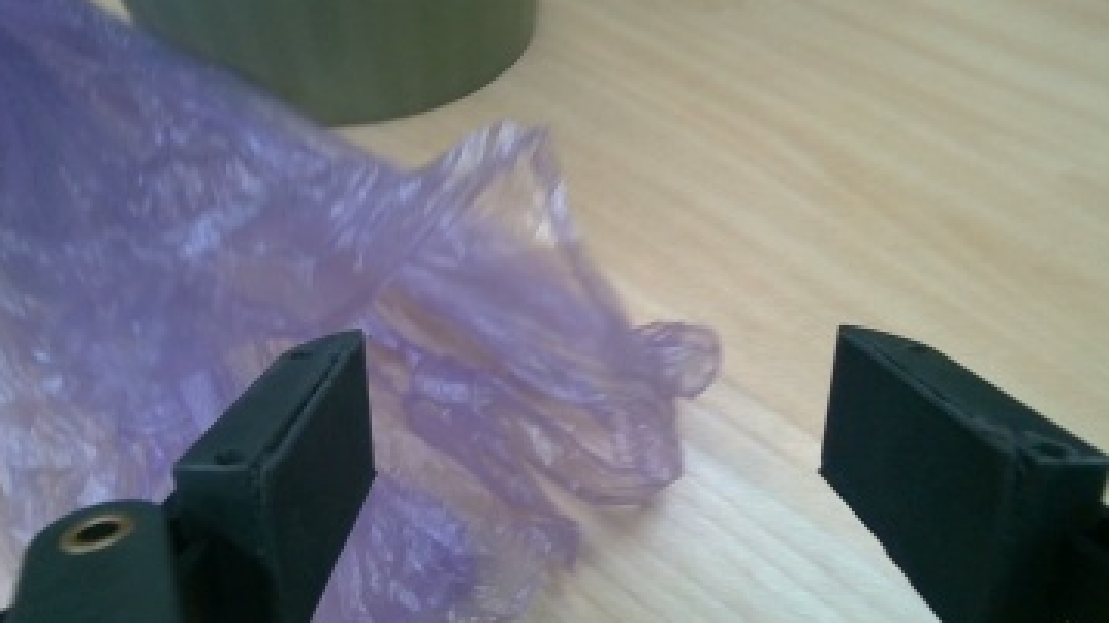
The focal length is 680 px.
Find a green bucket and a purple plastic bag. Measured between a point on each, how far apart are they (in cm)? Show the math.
Green bucket: at (373, 29), depth ≈ 22.4 cm
Purple plastic bag: at (140, 230), depth ≈ 21.1 cm
Offset in the image plane ≈ 9.8 cm
Depth offset = 22.4 − 21.1 = 1.3 cm
Straight-line distance = √(offset in the image plane² + depth offset²) = √(9.8² + 1.3²) = 9.9 cm
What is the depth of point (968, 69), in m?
0.283
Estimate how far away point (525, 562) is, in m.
0.156
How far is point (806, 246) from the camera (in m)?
0.218
